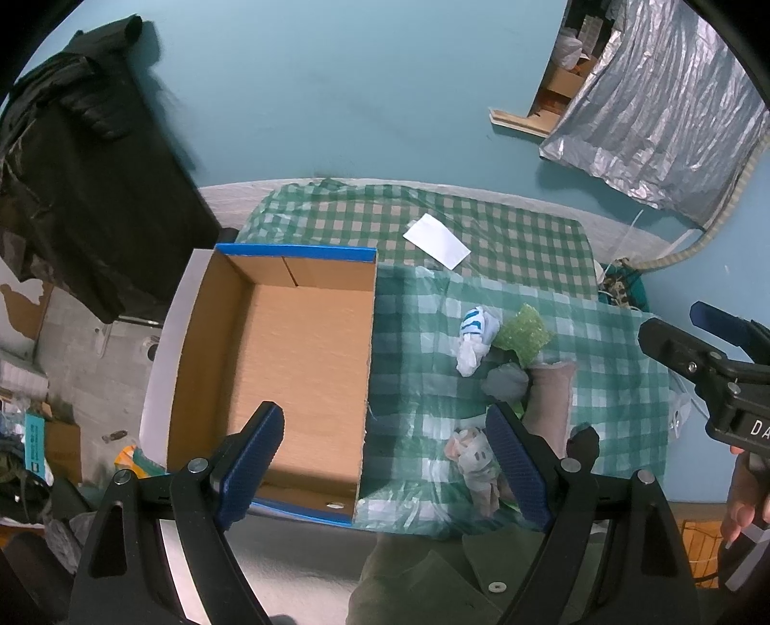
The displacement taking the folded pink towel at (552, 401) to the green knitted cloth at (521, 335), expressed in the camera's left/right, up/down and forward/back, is 1.7 centimeters left, 8.5 centimeters up and 7.0 centimeters forward.
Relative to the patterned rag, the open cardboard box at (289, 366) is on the left in the image.
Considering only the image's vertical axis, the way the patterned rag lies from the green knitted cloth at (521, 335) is down.
